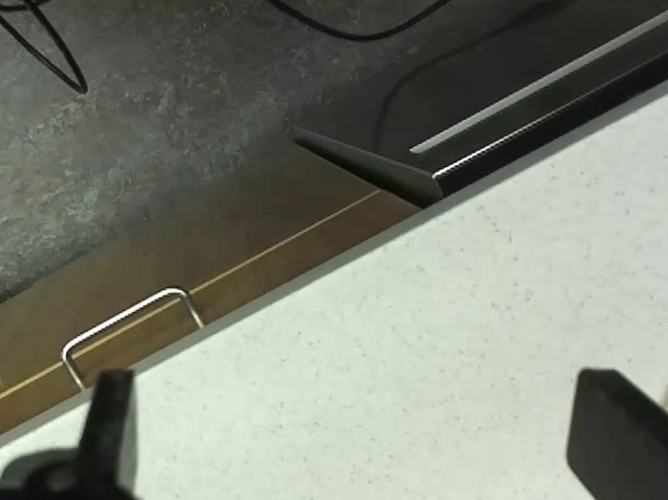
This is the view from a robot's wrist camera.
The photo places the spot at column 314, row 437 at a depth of 50.7 centimeters.
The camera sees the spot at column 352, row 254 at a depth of 49.8 centimeters.
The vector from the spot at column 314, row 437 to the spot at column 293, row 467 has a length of 2.4 centimeters.
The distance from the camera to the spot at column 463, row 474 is 52.9 centimeters.
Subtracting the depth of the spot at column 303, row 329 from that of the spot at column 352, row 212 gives 12.5 centimeters.
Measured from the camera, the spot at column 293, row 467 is 50.9 centimeters away.
